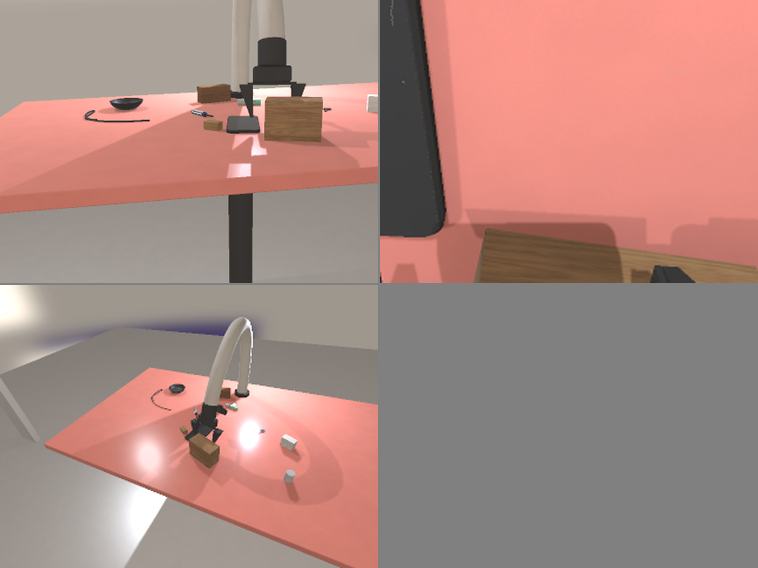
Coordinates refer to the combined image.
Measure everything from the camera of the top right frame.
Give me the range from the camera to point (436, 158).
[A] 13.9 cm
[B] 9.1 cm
A
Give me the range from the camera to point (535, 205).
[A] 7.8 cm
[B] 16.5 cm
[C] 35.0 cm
B
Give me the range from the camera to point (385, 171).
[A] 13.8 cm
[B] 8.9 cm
A
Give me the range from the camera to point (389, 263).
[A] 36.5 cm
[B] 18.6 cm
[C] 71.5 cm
B
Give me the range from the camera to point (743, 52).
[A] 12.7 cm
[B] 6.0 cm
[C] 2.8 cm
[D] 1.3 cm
A
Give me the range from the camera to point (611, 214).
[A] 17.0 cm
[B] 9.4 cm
A
